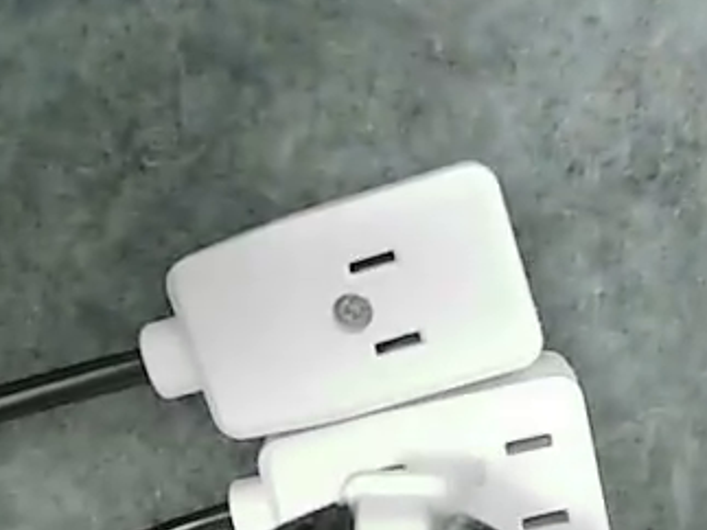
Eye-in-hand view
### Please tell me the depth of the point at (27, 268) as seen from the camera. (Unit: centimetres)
It's roughly 15.0 centimetres from the lens.

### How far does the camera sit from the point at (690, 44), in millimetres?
Close to 154 millimetres.

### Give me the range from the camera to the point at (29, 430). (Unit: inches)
The point at (29, 430) sits about 6.0 inches away.

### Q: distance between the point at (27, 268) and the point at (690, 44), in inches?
My estimate is 4.2 inches.

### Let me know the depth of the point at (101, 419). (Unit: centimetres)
Somewhere near 15.4 centimetres.

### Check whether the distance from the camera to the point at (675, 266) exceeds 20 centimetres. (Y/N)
N.

